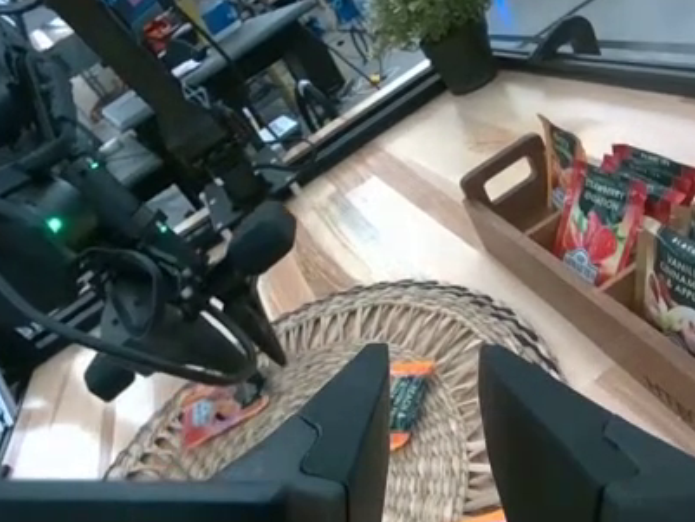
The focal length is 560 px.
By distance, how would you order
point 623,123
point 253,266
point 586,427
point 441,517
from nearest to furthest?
point 586,427
point 441,517
point 253,266
point 623,123

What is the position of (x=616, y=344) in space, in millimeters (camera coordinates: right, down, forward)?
(140, 43, 284)

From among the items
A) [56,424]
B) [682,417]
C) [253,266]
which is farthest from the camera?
[56,424]

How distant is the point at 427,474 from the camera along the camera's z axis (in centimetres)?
30.2

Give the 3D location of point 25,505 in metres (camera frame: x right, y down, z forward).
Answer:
(-0.021, 0.016, 0.037)

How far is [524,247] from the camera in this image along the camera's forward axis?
1.137ft

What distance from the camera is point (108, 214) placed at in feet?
1.18

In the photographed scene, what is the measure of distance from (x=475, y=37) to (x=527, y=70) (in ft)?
0.24

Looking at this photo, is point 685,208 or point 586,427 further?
point 685,208

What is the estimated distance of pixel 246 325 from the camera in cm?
40.9

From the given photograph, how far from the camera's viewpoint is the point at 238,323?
406mm

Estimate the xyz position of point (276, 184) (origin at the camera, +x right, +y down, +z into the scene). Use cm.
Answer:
(-9.0, -9.8, 73.2)

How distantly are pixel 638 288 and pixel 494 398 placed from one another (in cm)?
21.5

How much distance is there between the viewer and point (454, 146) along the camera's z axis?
610 millimetres

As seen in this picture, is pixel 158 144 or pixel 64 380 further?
pixel 158 144

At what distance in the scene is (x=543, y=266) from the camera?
32.7 cm

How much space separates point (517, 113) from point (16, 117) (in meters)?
0.46

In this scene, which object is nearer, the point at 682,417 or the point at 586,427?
the point at 586,427

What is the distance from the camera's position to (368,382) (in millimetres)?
87

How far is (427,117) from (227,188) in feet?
0.89

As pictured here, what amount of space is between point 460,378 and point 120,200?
0.24m

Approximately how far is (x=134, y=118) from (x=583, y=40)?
0.81 metres

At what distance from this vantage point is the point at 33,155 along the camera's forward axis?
1.068 feet
